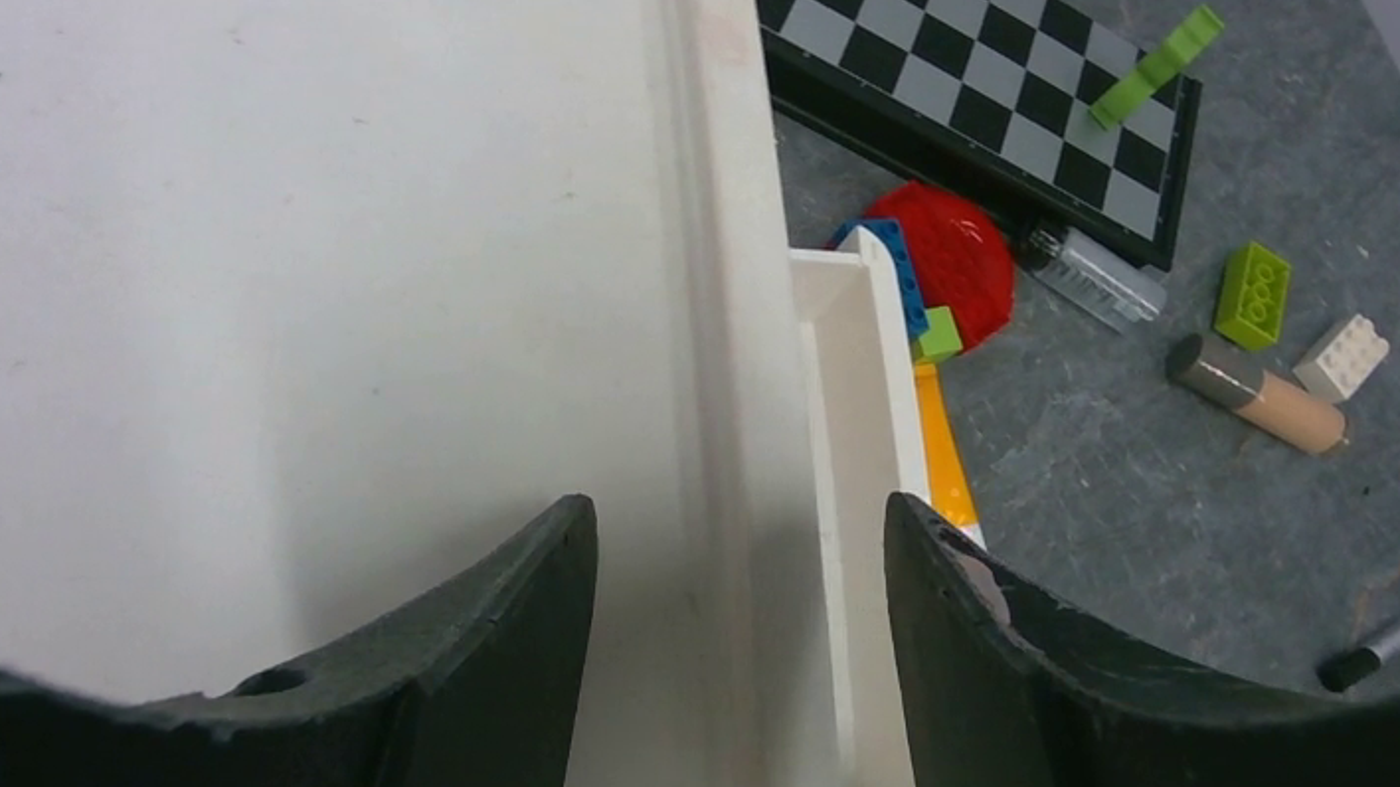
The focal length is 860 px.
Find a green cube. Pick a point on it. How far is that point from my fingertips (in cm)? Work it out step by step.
Where the fingertips would meet: pixel (735, 511), depth ~ 14.9 cm
Green cube: pixel (1260, 273), depth ~ 54.5 cm
Ahead = object depth - fingertip depth = 54.5 - 14.9 = 39.6 cm
Right of the fingertips ~ 33.2 cm
Down from the fingertips ~ -10.2 cm
Distance = sqrt(ahead**2 + right**2 + down**2) = sqrt(39.6**2 + 33.2**2 + (-10.2)**2) = 52.7 cm
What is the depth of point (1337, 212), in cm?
62.3
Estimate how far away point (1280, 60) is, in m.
0.658
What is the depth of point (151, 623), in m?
0.128
